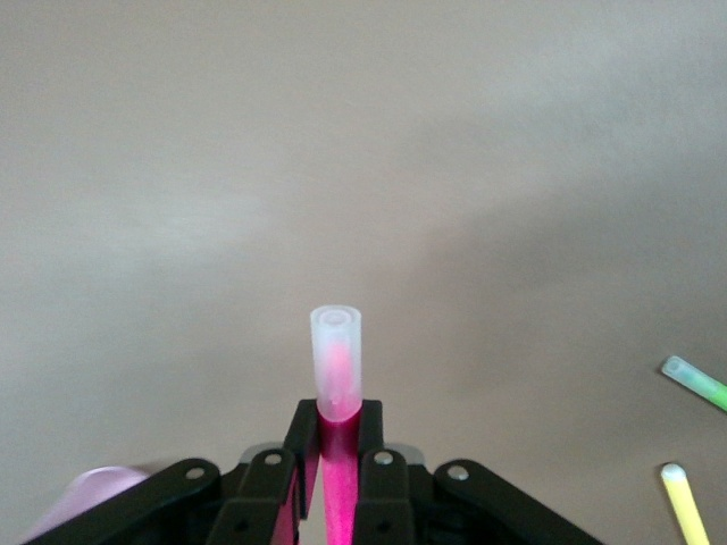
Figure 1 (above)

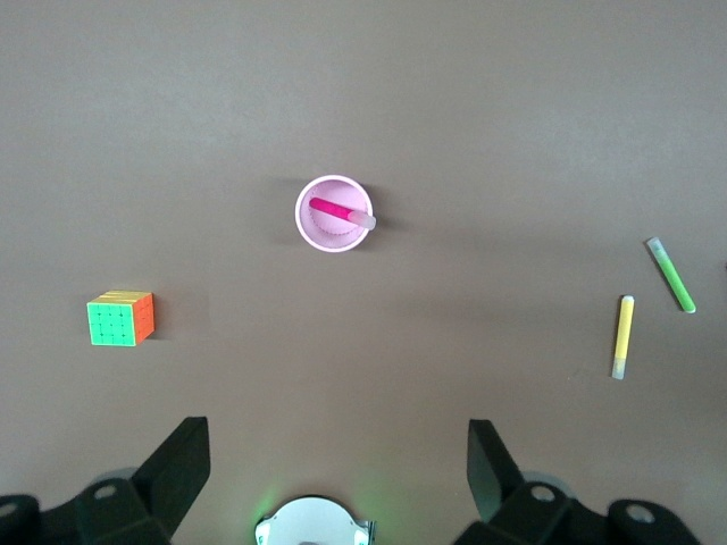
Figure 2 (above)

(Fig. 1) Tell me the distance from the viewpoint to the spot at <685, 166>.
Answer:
~30.0 cm
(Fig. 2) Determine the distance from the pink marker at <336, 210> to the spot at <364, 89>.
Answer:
~16.8 cm
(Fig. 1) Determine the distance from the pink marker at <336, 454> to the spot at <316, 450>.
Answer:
~0.7 cm
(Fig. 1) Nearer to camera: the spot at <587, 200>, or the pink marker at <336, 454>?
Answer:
the pink marker at <336, 454>
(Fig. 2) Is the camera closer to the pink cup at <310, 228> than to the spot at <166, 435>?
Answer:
yes
